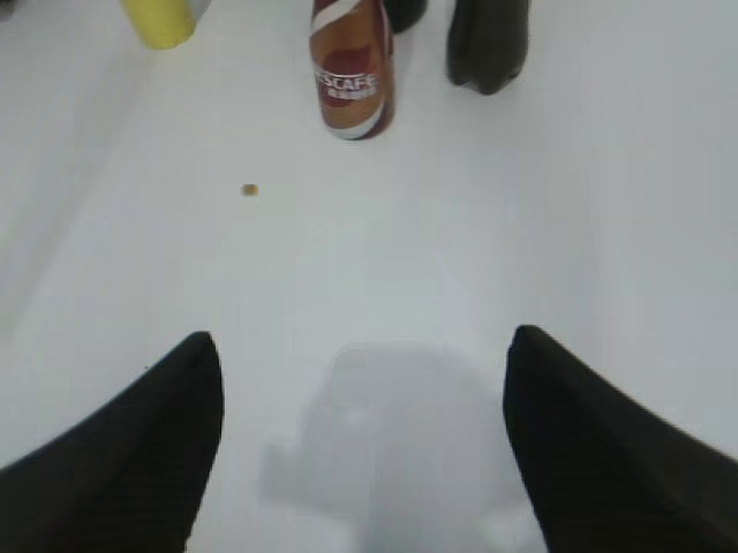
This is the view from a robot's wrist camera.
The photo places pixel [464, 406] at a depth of 282 mm.
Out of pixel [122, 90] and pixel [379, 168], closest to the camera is pixel [379, 168].
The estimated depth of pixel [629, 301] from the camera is 299 mm.
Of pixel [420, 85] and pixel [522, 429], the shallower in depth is pixel [522, 429].
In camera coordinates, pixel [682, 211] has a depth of 321 mm.
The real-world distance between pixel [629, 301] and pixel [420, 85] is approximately 197 mm.
